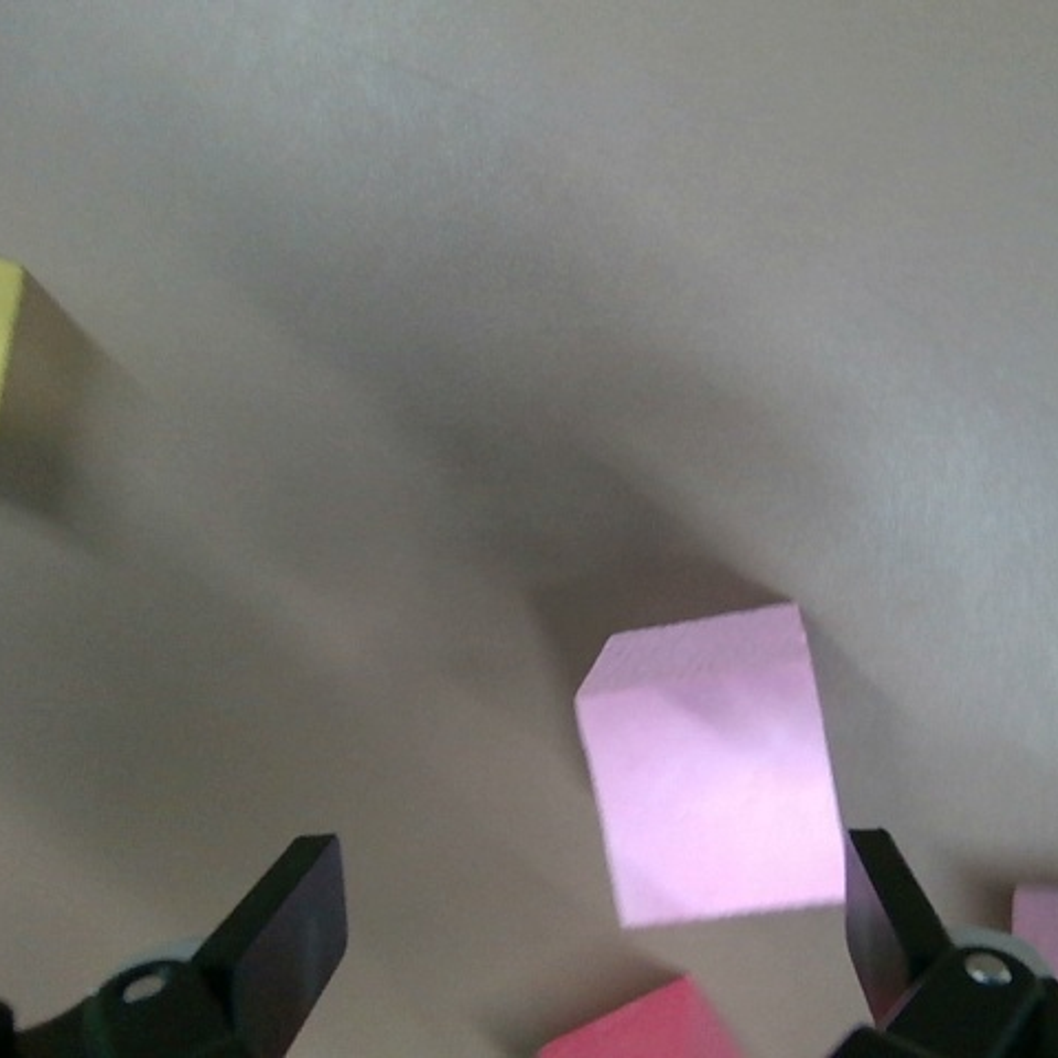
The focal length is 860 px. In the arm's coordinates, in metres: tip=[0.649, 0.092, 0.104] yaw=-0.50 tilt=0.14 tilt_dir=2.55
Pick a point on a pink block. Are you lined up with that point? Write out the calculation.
Pink block: at (704, 761)
Where the gripper would land: (636, 751)
Offset right in the picture ≈ 0.017 m
Offset up in the picture ≈ -0.002 m
Picture right, in the arm's axes = (cos(yaw), sin(yaw)) = (cos(-0.50), sin(-0.50)) = (0.878, -0.479)
Picture up, in the arm's axes = (-sin(yaw), cos(yaw)) = (0.479, 0.878)
Move = offset right · picture right + offset up · picture up = 0.017 · (0.878, -0.479) + (-0.002) · (0.479, 0.878) = (0.014, -0.010) m
Goal = tip + move = (0.649, 0.092) + (0.014, -0.010) = (0.663, 0.082) m
Distance to move = √(0.014² + (-0.010)²) = 0.017 m
Lined up (within 0.02 m)? 0.017 < 0.02, so yes
